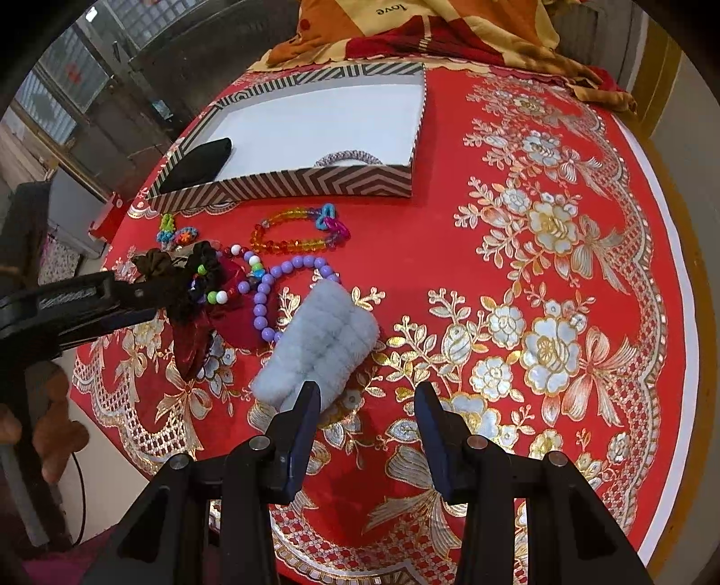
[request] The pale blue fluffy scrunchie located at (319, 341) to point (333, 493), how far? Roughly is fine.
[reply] approximately 10 centimeters
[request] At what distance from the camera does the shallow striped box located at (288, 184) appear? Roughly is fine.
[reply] approximately 21 centimeters
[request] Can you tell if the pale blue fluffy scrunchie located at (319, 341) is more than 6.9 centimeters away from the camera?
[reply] yes
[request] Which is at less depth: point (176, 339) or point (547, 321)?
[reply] point (547, 321)
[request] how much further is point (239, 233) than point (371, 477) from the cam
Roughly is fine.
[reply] approximately 8 centimeters
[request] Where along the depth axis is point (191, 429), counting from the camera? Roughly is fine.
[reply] approximately 19 centimeters
